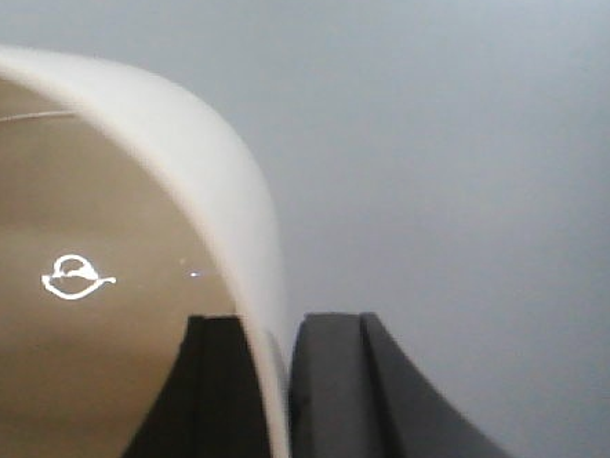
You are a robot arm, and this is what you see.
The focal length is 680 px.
> Give the depth of the glossy cream-white plastic tub at (x=187, y=146) relative to the camera. Give it in centimeters.
It's 16.8 centimetres away.
> what is distance of pixel (x=32, y=254) to the camera
Give it in centimeters.
It's roughly 17.0 centimetres from the lens.
> how far apart the glossy cream-white plastic tub at (x=187, y=146) and pixel (x=206, y=355)
Give it in centimeters.
Just about 7.9 centimetres.
> What's the range from the camera to pixel (x=185, y=436)? Give it in centimeters.
Depth: 8.4 centimetres.
> Would you say pixel (x=152, y=293) or pixel (x=434, y=410) is farther from the camera?
Pixel (x=152, y=293) is farther.
> Can you tell me whether pixel (x=206, y=355) or pixel (x=91, y=134) is closer to the camera?
Pixel (x=206, y=355) is in front.
> How far off is pixel (x=11, y=357) from whoever took this picture? Give it in centimeters.
Depth: 17.4 centimetres.
